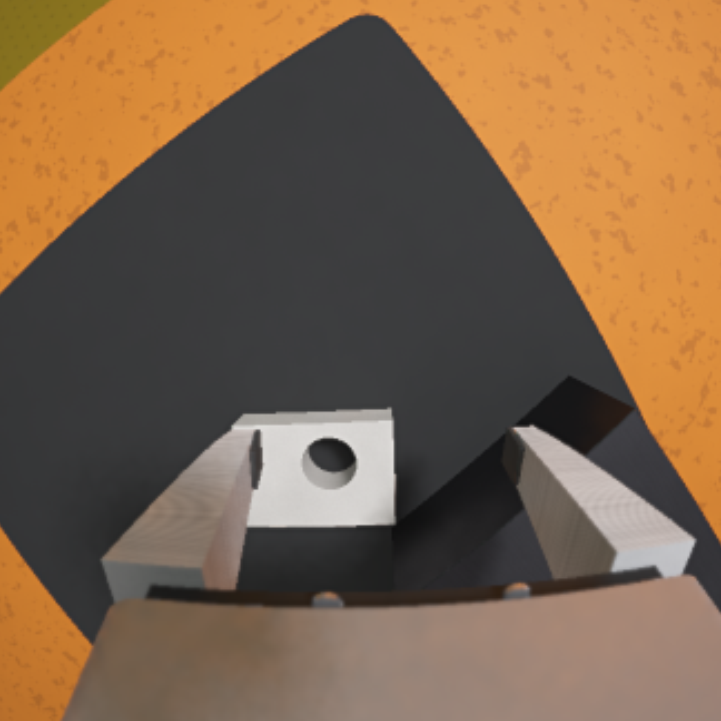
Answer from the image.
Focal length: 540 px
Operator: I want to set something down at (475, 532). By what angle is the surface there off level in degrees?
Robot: 89
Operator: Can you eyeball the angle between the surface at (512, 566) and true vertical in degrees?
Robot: 90
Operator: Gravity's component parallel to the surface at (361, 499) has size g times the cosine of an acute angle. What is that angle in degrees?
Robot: 90
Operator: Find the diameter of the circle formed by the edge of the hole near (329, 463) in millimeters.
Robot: 24
